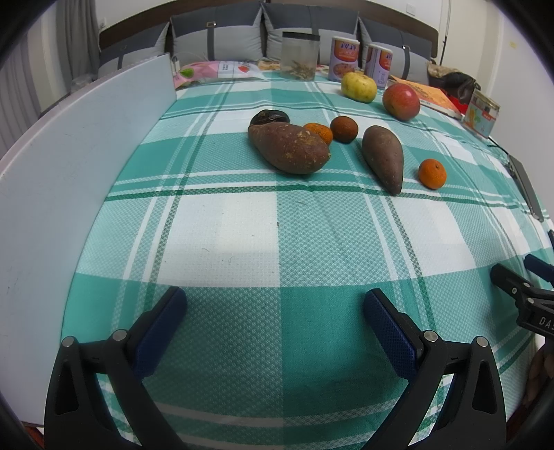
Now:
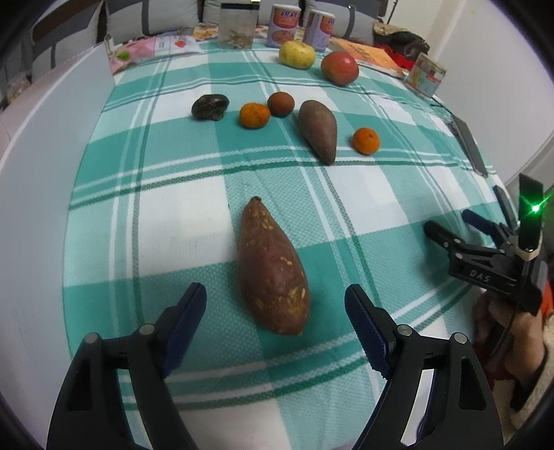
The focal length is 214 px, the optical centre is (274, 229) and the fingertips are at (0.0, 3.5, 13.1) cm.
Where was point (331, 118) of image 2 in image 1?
[397, 143]
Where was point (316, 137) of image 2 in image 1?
[382, 161]
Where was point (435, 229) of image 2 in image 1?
[503, 273]
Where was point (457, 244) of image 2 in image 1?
[527, 289]
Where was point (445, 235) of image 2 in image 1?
[513, 280]
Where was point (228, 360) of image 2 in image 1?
[235, 407]
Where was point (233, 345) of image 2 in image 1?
[248, 391]
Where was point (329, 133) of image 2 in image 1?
[396, 159]
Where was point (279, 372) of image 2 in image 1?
[297, 434]
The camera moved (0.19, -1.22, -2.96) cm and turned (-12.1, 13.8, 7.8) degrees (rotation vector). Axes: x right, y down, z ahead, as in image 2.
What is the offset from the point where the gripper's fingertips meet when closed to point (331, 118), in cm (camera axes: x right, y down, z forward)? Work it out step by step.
Same point in image 1: (397, 143)
Lens distortion: too large to triangulate
Depth ≈ 19.0 cm
Right of the camera ≈ 5.8 cm
Down from the camera ≈ -11.1 cm
From the fingertips = (right, down, depth) - fingertips = (5.8, -11.1, 19.0) - (0.0, 3.5, 13.1) = (5.8, -14.6, 5.9) cm
Between the fingers? no
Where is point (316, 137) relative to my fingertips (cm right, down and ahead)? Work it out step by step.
Same point in image 1: (382, 161)
Lens distortion: large, but it has little effect on this depth
Corrected for the turn = (382, 161) rotated by (12.1, -13.8, -7.8) degrees = (317, 104)
Shift in y = 104 - 137 = -33 px
Pixels from centre = 104 - 229 = -125 px
Depth = (focal length · move down - pixels from centre · move ahead) / shift = (214 · (-1.22) - (-125) · (-2.96)) / (-33) = (-261.08 - 370) / (-33) = -631.08 / (-33) = 19.1 cm
Right of the camera ≈ 4.1 cm
Down from the camera ≈ -8.9 cm
From the fingertips = (right, down, depth) - fingertips = (4.1, -8.9, 19.1) - (0.0, 3.5, 13.1) = (4.1, -12.4, 6.0) cm
Between the fingers? no
